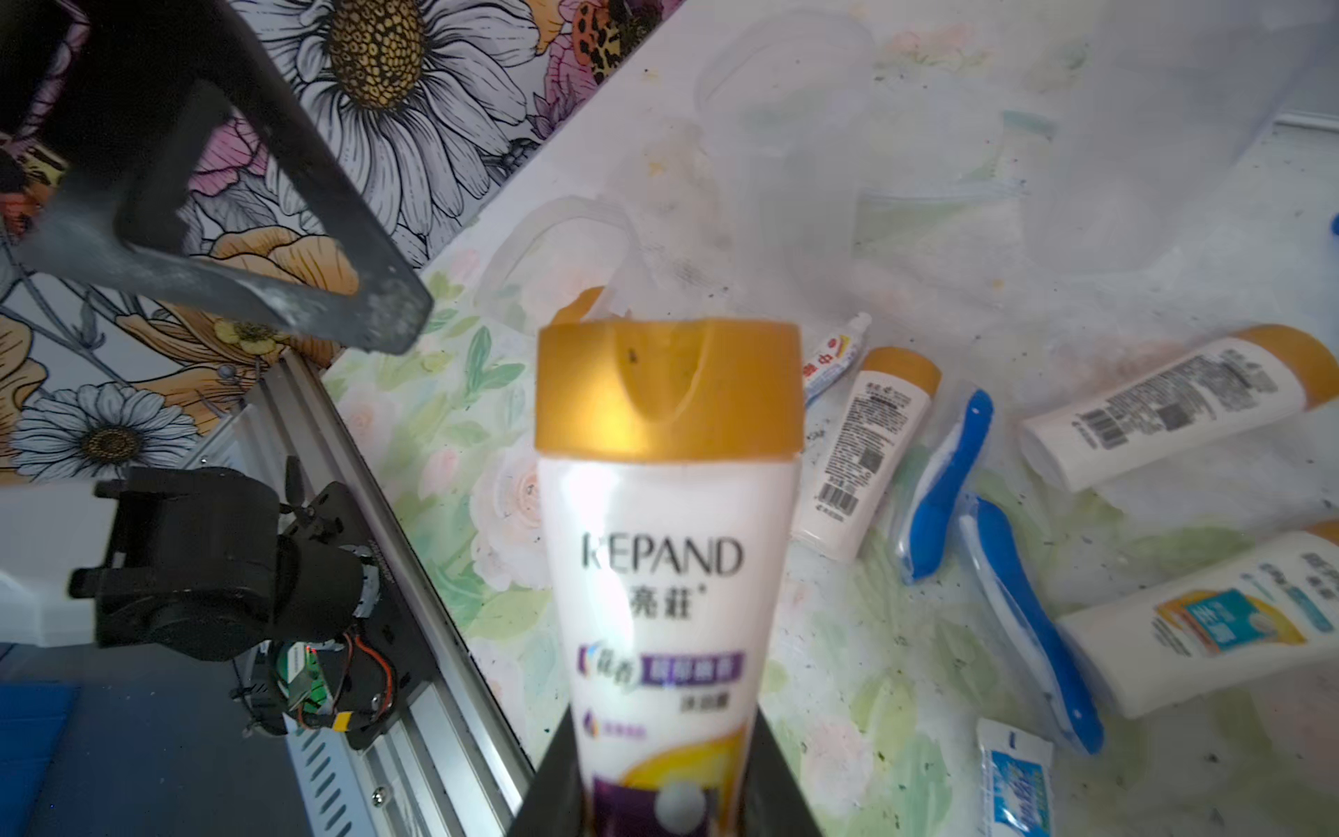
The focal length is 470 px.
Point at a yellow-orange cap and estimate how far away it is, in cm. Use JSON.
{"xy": [690, 390], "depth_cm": 6.2}
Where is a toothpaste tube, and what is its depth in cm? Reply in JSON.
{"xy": [1015, 754], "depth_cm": 20.4}
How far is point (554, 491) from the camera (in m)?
0.066
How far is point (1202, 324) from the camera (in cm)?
23.9
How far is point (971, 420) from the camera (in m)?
0.252
